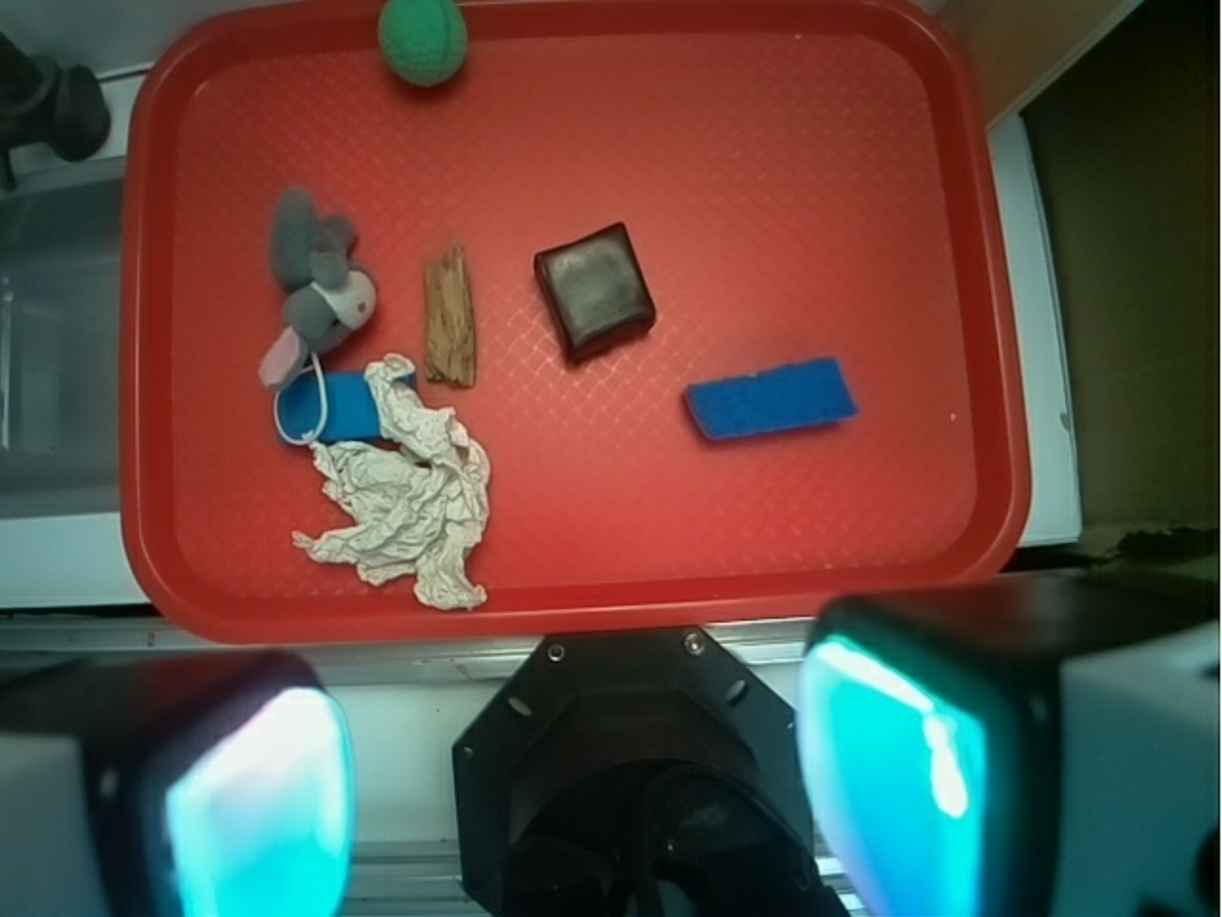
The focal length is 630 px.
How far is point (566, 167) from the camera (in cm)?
30.7
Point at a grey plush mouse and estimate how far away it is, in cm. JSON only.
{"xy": [317, 279], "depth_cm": 27.6}
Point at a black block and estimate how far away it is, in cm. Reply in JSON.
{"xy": [592, 293], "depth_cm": 28.3}
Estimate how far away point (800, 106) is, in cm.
30.9
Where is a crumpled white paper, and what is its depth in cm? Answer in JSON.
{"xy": [403, 493], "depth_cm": 28.7}
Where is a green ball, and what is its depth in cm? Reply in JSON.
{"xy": [422, 37], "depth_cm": 28.2}
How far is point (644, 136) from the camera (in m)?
0.308
